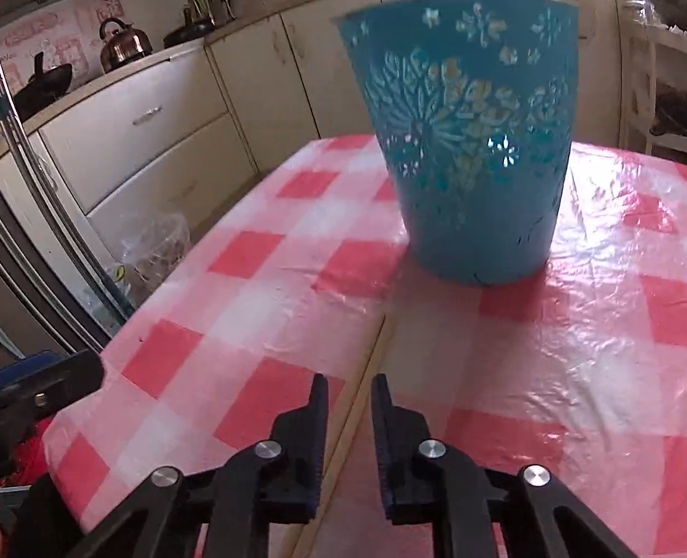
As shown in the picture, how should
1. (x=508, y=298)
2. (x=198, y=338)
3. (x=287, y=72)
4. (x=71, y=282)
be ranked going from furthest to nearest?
(x=287, y=72), (x=71, y=282), (x=198, y=338), (x=508, y=298)

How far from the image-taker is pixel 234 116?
51.26 inches

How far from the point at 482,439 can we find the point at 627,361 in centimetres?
9.0

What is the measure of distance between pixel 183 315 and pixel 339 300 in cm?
12.5

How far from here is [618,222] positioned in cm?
19.6

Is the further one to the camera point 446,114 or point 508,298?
point 508,298

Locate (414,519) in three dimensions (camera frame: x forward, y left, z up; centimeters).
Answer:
(6.2, -1.7, -5.6)

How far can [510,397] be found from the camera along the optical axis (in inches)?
5.28

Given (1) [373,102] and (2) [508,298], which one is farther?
(2) [508,298]

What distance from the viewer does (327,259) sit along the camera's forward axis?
245 millimetres

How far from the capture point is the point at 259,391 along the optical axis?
172 mm

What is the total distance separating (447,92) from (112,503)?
0.872 ft

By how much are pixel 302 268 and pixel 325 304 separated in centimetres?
4.5

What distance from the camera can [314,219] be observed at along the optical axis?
0.960 feet

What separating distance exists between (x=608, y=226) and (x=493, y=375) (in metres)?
0.165

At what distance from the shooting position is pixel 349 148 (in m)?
0.396

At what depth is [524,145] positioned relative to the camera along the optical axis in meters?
0.123

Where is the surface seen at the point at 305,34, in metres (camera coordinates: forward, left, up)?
(0.953, 0.137, 0.868)

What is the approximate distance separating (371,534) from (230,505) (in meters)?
0.081

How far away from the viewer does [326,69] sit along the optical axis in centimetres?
103.9

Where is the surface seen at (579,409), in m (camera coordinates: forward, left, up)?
(0.117, -0.108, -0.057)

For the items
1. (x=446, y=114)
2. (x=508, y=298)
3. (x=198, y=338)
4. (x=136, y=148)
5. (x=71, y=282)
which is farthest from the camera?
(x=136, y=148)
